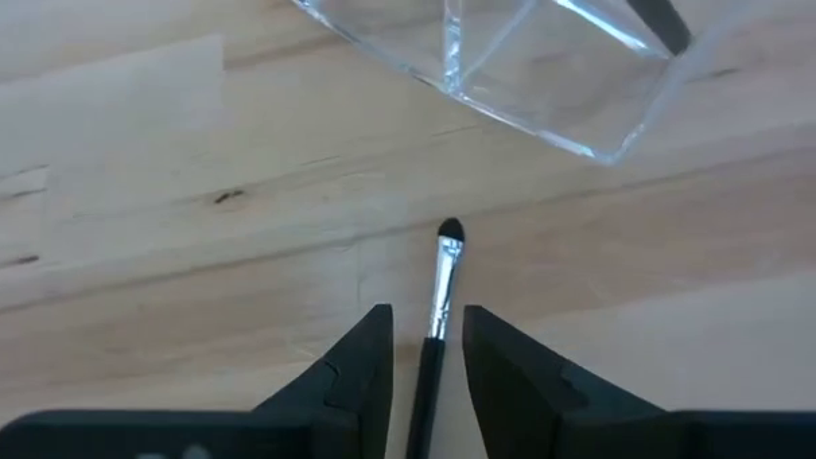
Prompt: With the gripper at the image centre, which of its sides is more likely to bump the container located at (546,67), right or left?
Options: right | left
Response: right

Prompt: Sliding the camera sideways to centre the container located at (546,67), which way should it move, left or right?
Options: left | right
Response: right

